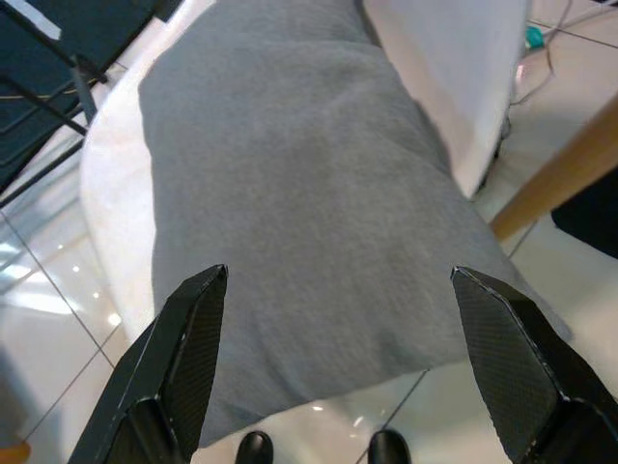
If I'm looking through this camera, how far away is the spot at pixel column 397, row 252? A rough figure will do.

The depth is 20 centimeters.

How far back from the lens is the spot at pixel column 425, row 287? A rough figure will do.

About 19 centimeters from the camera.

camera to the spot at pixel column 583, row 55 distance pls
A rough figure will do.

That's 85 centimeters.

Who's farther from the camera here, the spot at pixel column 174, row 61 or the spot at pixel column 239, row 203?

My answer is the spot at pixel column 174, row 61.

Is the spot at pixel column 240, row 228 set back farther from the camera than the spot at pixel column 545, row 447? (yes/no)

Yes.

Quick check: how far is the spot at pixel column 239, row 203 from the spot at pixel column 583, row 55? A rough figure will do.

96 centimeters

